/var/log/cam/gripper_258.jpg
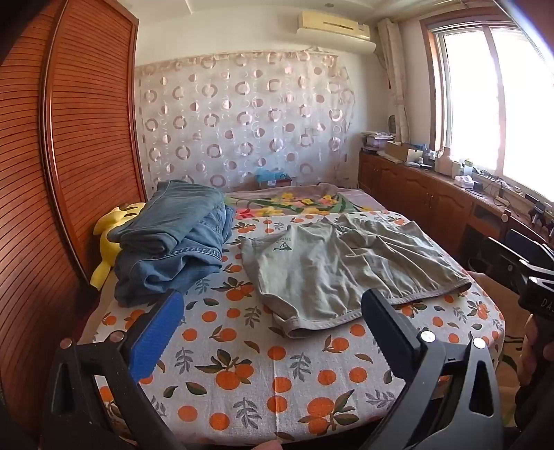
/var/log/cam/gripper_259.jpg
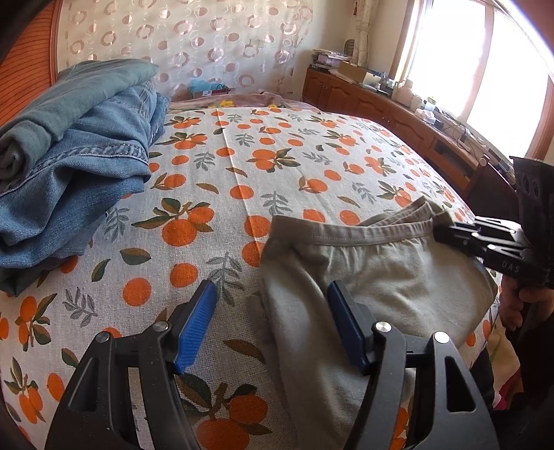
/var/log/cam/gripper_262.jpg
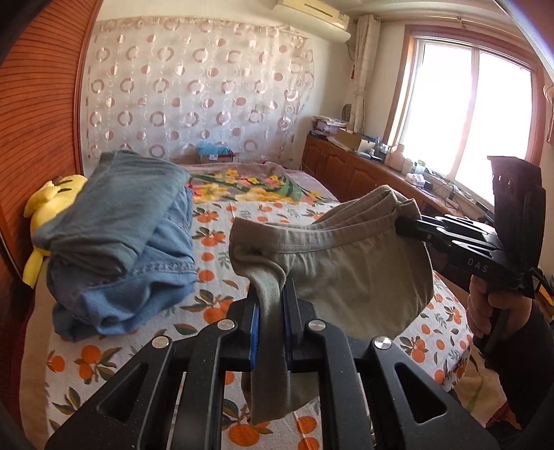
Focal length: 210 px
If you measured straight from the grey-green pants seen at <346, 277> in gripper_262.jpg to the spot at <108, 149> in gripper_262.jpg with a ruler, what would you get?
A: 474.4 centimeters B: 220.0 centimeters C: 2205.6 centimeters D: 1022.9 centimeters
B
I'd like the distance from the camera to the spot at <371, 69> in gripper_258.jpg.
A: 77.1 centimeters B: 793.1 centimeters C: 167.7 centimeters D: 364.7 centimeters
C
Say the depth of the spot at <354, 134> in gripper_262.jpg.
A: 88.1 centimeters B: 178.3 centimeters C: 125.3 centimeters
B
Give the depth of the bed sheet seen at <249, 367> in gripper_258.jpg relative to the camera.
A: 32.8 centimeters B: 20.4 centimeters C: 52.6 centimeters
B
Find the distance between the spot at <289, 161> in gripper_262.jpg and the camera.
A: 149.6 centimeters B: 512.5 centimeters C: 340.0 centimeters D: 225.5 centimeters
D
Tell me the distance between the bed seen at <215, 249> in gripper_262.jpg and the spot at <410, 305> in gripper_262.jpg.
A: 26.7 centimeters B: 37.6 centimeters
A
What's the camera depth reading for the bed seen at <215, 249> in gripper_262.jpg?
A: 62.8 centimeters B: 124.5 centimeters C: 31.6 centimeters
C
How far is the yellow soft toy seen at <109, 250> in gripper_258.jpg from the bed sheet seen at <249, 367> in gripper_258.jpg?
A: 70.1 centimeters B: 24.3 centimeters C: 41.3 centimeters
A
